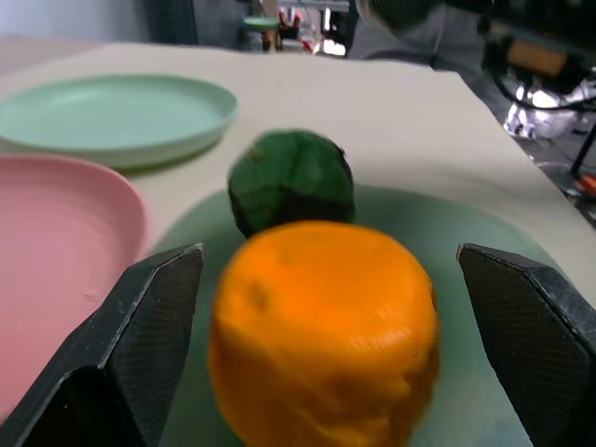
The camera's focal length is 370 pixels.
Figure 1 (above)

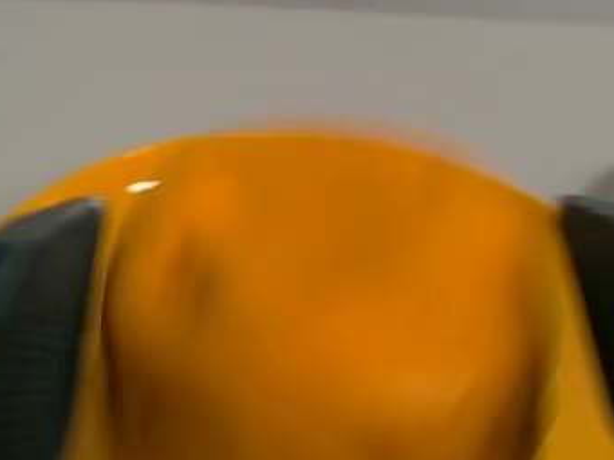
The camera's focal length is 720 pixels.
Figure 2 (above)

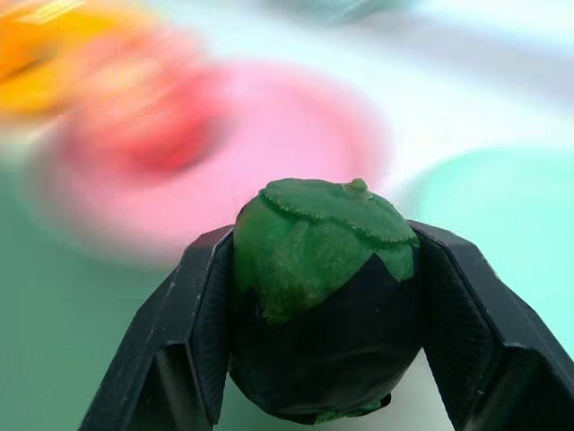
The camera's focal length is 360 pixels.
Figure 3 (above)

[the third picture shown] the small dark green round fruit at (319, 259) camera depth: 70 mm
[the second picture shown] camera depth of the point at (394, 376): 80 mm
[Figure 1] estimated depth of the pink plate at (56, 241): 184 mm
